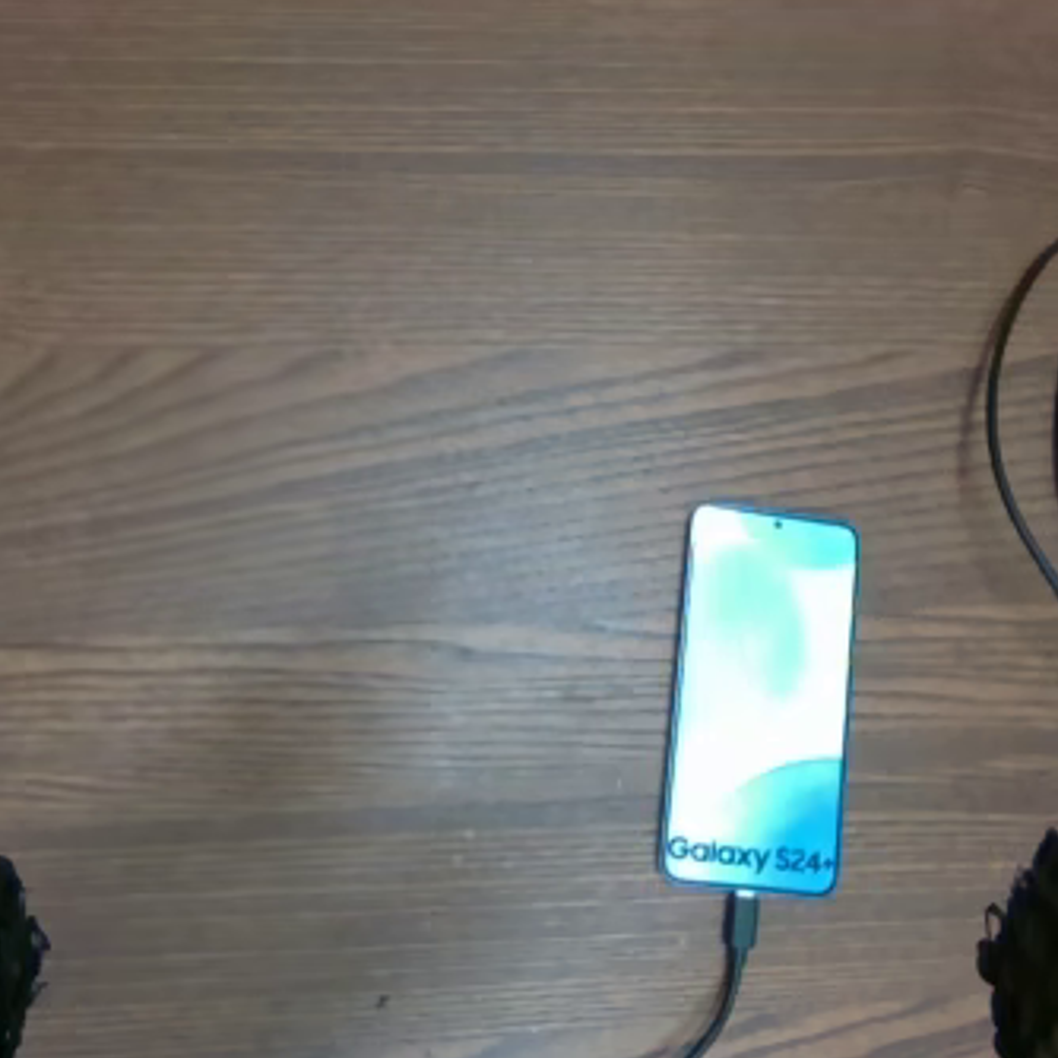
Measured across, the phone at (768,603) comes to 2.9 inches.
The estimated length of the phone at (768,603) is 6.1 inches.
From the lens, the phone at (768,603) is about 17.3 inches away.
